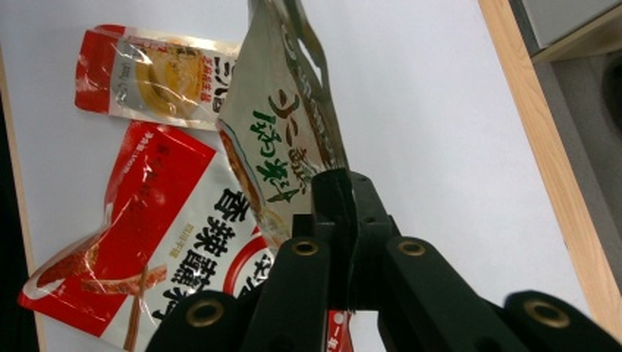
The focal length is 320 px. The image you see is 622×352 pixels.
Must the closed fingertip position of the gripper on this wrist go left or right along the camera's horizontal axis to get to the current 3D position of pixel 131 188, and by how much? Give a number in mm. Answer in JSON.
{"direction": "left", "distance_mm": 136}

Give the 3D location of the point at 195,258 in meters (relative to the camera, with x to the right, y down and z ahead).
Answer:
(-0.087, 0.063, 0.241)

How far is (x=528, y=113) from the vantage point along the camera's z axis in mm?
420

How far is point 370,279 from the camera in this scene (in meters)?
0.077

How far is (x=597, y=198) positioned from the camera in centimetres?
127.7

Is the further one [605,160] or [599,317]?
[605,160]

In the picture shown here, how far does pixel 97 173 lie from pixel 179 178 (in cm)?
6.2

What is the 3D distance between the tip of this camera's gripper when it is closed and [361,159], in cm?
20.3

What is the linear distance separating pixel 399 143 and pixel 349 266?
27.0cm

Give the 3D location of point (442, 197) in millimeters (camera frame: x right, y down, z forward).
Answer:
(136, 22, 329)

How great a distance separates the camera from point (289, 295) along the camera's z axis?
56mm

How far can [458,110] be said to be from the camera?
1.182ft

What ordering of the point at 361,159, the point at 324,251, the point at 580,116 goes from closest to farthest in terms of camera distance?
the point at 324,251
the point at 361,159
the point at 580,116

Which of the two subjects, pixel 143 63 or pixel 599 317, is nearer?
pixel 143 63

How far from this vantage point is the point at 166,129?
251mm

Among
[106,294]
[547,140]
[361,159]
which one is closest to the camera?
[106,294]

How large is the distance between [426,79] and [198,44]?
0.790 ft

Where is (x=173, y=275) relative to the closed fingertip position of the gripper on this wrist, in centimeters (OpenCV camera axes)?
(-10.8, 6.6, 11.9)

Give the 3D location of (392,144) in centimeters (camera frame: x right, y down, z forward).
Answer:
(8.3, -3.2, 32.4)

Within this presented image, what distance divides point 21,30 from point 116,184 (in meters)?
0.145

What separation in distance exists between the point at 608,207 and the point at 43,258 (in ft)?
5.752

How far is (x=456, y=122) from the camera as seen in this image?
1.166ft

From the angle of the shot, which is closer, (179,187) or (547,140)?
(179,187)

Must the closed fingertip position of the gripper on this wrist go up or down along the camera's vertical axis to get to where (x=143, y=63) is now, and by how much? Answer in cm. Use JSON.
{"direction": "up", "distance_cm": 9.2}

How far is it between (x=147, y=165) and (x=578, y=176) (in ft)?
5.208

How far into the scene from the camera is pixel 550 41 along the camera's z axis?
1.239 meters

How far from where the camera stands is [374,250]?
7.6cm
